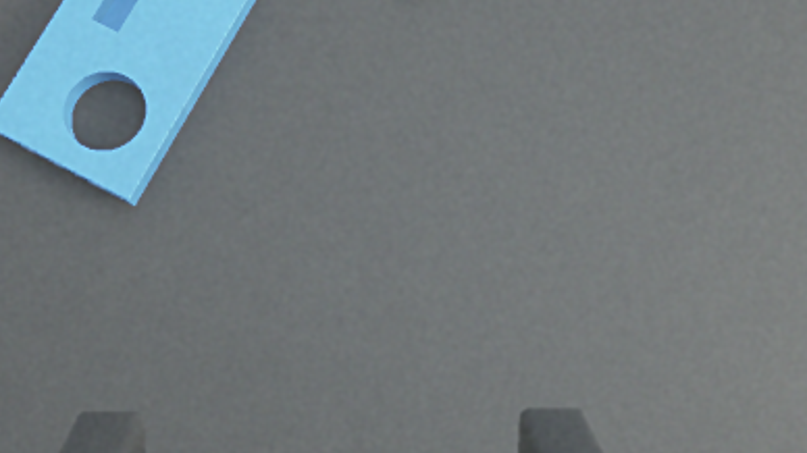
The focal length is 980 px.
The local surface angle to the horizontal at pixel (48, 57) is 0°.
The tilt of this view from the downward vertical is 10°.
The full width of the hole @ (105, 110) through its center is 29 millimetres.
